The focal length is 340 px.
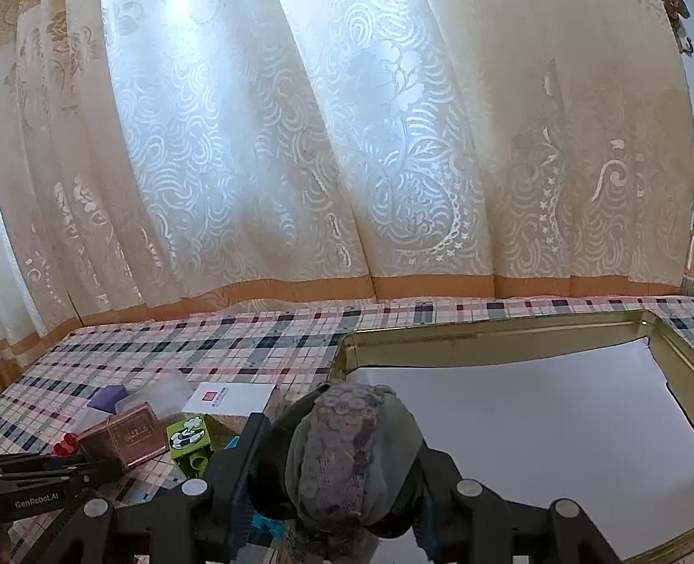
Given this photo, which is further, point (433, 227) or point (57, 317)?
point (57, 317)

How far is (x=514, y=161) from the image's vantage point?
0.324 meters

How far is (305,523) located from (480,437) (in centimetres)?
16.2

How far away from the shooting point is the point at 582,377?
0.737 ft

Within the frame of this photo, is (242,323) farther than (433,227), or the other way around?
(242,323)

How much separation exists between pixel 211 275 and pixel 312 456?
0.434 m

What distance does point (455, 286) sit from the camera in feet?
1.308

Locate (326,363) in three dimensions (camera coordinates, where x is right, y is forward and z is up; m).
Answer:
(-0.019, 0.322, -0.078)

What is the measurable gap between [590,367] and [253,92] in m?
0.428

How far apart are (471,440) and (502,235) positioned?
0.250 meters

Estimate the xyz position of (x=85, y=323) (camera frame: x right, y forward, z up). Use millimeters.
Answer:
(-540, 555, -64)

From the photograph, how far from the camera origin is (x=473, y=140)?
0.322 m

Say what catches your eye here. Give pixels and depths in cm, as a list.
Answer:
- gold tin (492, 329): 26.1 cm
- copper-pink box (123, 437): 20.8 cm

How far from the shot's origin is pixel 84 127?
369 mm

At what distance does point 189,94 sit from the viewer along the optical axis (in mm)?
380

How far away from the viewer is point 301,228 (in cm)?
40.0

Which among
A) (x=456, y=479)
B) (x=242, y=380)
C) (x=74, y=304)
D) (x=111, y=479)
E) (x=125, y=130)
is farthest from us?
(x=74, y=304)

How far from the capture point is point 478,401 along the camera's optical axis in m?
0.228
